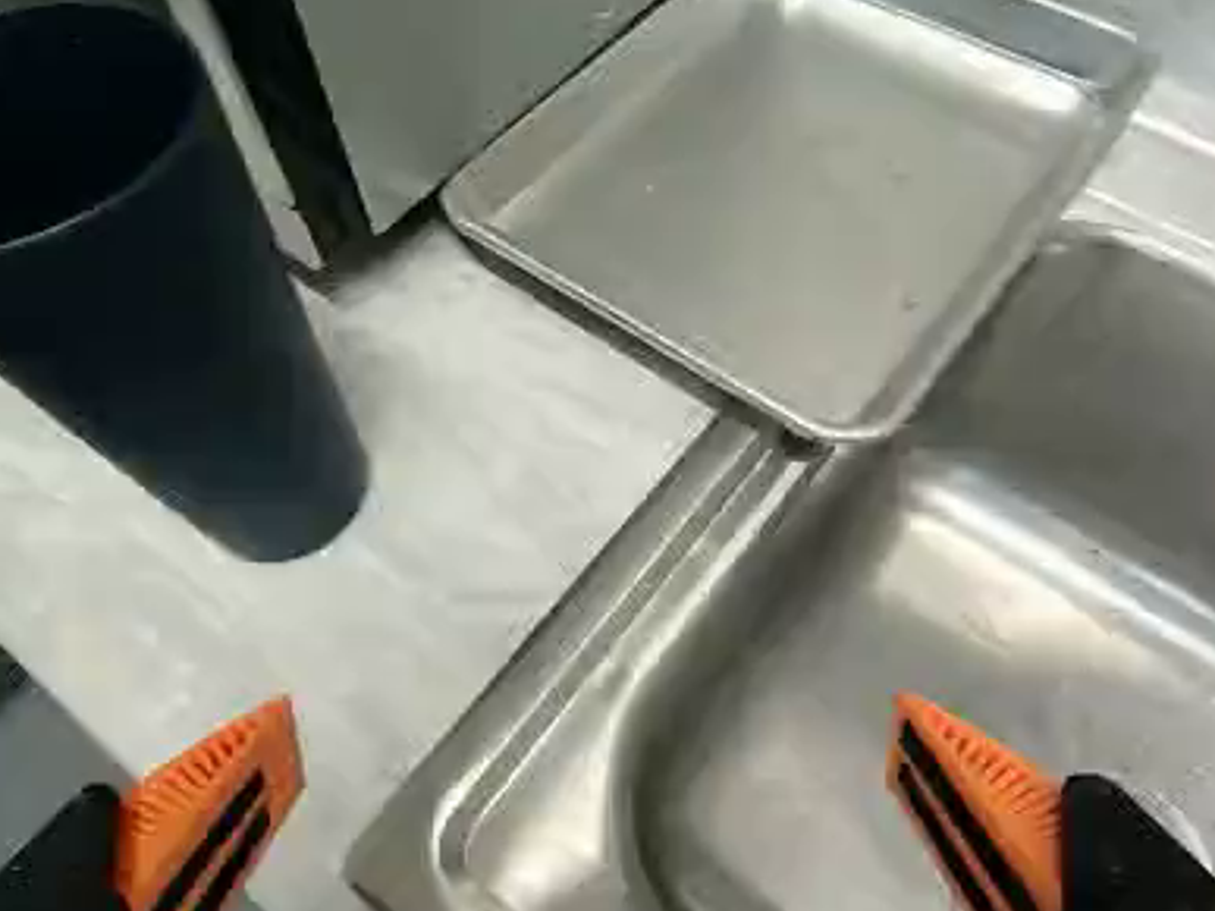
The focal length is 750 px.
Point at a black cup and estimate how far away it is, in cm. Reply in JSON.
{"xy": [32, 174], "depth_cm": 20.6}
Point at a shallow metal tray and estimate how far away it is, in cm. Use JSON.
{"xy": [814, 164], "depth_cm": 39.1}
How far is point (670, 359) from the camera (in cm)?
34.2
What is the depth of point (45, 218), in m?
0.214
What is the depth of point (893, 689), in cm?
47.8
